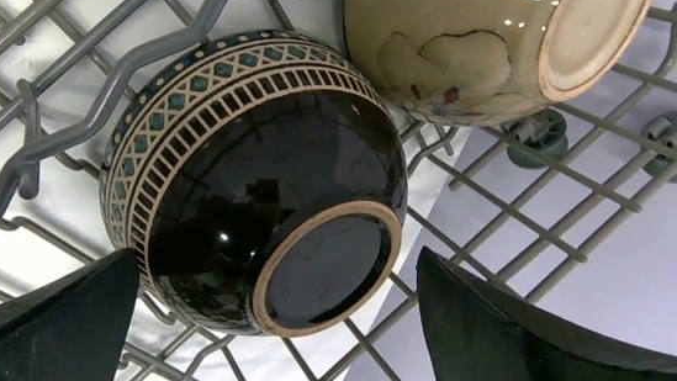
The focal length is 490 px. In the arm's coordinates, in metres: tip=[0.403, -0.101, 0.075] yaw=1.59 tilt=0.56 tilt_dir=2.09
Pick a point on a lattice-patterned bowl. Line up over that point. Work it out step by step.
Lattice-patterned bowl: at (253, 169)
Going straight down, the gripper lands at: (274, 260)
Offset right in the picture ~ -0.003 m
Offset up in the picture ~ 0.033 m
Picture right, in the arm's axes = (cos(yaw), sin(yaw)) = (cos(1.59), sin(1.59)) = (-0.019, 1.000)
Picture up, in the arm's axes = (-sin(yaw), cos(yaw)) = (-1.000, -0.019)
Move = offset right * picture right + offset up * picture up = -0.003 * (-0.019, 1.000) + 0.033 * (-1.000, -0.019) = (-0.033, -0.004) m
New position = tip + move = (0.403, -0.101) + (-0.033, -0.004) = (0.370, -0.105) m
Length of the move = sqrt((-0.033)**2 + (-0.004)**2) = 0.033 m
Lined up to begin with (within 0.02 m)? 0.033 >= 0.02, so no
